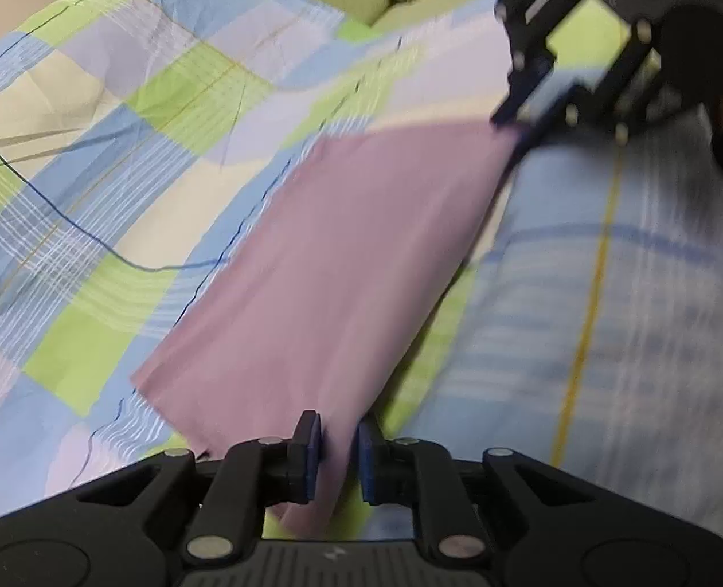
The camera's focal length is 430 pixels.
Between the bedsheet at (50, 206) and the mauve cloth at (337, 269), how far is it, in centimeters? Just the number. -> 39.7
For the log: distance between the surface at (348, 79) and the surface at (553, 208), in centimeters? Just the number. -> 38.7
Judging from the image, how far is the surface at (518, 100) from the surface at (567, 278), in centimeters? Just the number. -> 12.0
Distance from the surface at (82, 319) to the surface at (225, 388), in centimeters? Just the number. -> 29.5
How far away does the mauve cloth at (337, 269) sit from the point where this was shot, in centimeters? Just the number. -> 22.9
How much distance separates the camera from the bedsheet at (50, 206), in centimeters? Just the number. -> 39.9
Compare the depth of the surface at (553, 208) and the surface at (567, 278). Which is farther? -> surface at (553, 208)
